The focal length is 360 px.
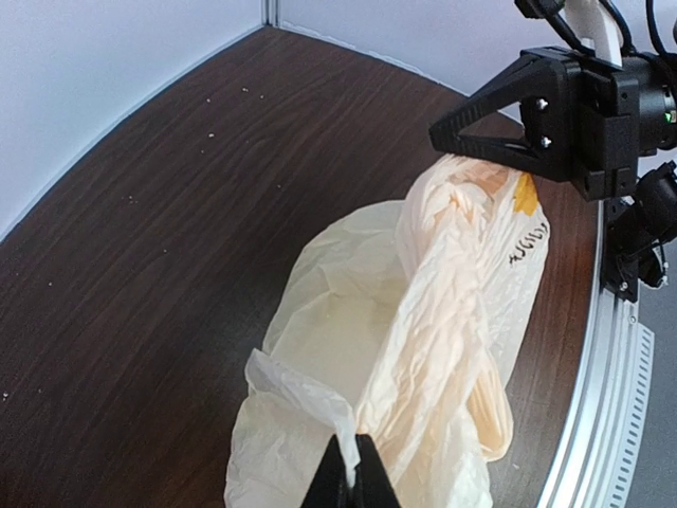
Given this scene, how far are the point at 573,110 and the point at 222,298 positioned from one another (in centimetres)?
32.1

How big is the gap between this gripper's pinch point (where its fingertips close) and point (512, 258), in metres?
0.122

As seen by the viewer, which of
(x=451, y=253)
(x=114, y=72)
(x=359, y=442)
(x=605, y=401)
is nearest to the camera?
(x=359, y=442)

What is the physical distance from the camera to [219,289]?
33.6 centimetres

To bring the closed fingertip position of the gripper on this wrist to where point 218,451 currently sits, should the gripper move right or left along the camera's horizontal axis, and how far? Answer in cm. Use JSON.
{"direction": "left", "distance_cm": 11.2}

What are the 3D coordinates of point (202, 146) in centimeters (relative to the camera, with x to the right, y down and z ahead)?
(-19.0, -15.5, 42.4)

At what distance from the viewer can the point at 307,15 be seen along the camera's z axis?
611 millimetres

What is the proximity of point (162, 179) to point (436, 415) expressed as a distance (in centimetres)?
41.7

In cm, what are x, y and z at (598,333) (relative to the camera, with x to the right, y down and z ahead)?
(30.5, 8.4, 35.4)

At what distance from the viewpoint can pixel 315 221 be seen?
384 millimetres

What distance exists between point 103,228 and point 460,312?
405mm

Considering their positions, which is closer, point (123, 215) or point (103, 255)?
point (103, 255)

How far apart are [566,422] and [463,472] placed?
30.3 centimetres

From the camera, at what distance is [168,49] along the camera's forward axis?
18.39 inches

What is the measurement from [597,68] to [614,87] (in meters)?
0.021

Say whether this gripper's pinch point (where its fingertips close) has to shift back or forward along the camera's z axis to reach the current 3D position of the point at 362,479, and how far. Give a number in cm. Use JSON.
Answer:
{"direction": "back", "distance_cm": 2.5}

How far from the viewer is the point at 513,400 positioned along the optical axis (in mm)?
311

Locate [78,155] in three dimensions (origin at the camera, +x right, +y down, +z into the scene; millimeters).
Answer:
(-394, -161, 403)

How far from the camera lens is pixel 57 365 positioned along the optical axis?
272mm

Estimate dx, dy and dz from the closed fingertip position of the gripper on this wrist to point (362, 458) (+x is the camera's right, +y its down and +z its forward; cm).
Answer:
(0.2, -0.7, -1.7)

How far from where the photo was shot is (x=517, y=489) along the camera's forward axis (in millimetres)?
268

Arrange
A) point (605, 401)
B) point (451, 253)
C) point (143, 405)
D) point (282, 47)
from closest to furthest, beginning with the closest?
point (451, 253) → point (143, 405) → point (605, 401) → point (282, 47)

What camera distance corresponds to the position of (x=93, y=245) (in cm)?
34.0

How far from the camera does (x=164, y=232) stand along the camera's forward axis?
359 millimetres

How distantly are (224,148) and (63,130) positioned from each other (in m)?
0.253

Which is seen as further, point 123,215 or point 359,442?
point 123,215
